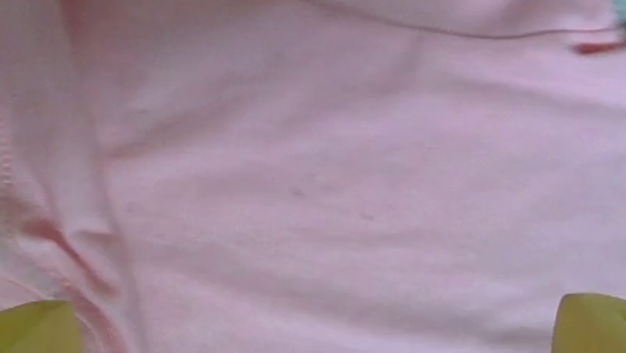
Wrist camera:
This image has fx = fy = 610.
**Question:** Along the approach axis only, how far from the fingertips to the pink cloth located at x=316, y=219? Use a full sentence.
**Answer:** The approach depth from the fingertips to the pink cloth located at x=316, y=219 is about 0.085m.

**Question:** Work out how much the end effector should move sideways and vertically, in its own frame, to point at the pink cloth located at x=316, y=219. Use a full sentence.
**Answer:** Aligning the claw with the pink cloth located at x=316, y=219 in gripper coordinates takes 0.001m right and 0.043m down.

